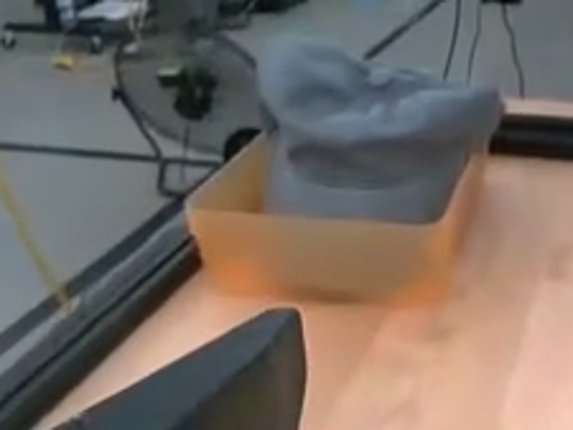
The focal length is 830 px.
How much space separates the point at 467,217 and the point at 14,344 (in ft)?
5.954

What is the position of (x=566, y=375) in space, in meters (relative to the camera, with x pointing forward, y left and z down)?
(0.479, -0.168, 0.098)

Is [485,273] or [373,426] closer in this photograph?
[373,426]

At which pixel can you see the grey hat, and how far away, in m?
(357,128), 0.592 m

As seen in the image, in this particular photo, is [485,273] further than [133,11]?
No

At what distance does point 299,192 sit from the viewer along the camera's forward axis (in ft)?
2.043

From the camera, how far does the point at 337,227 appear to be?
1.820ft

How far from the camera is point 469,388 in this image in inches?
18.92

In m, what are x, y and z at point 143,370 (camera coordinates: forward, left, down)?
(0.544, 0.083, 0.095)

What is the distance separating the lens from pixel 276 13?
5.384 m

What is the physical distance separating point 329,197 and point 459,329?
13.8 cm

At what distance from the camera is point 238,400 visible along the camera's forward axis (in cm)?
9.0

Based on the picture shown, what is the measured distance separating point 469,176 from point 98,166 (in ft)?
9.089

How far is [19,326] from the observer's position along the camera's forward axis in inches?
90.91

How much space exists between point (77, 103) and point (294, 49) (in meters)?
3.482

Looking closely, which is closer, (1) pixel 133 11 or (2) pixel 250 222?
(2) pixel 250 222

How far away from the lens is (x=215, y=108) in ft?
9.440

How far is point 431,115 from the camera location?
0.585m
